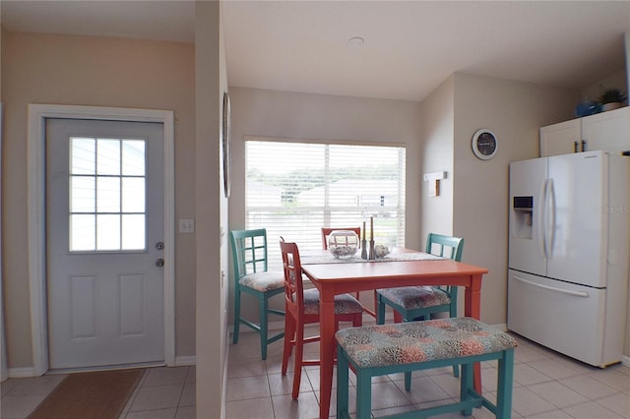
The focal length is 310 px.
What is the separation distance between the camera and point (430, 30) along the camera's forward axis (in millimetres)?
2457

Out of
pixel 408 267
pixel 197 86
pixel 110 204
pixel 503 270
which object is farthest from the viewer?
pixel 503 270

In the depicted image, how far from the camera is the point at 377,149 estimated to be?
3.55 metres

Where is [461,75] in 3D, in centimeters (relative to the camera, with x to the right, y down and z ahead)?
(143, -132, 304)

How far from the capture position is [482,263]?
10.3 ft

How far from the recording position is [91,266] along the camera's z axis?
238 centimetres

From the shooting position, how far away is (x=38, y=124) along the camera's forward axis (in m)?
2.25

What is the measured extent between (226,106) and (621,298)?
3442 millimetres

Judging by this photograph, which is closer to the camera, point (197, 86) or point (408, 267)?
point (197, 86)

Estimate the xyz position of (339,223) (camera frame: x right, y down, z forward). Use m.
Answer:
(0.27, 0.16, 3.50)

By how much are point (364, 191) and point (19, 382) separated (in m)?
3.32

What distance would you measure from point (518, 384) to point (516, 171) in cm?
190

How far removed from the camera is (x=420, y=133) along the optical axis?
3607 mm

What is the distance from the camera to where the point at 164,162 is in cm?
242

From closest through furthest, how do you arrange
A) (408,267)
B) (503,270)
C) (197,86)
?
(197,86) → (408,267) → (503,270)

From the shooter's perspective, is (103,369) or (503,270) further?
(503,270)

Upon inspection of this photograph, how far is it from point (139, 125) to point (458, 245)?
2643 mm

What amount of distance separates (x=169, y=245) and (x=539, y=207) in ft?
10.5

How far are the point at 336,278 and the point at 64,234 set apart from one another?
212 centimetres

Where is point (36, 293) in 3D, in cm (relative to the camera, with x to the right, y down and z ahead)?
(-203, 61, 226)

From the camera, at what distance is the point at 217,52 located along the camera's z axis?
5.47 ft

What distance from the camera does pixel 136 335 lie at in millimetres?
2459
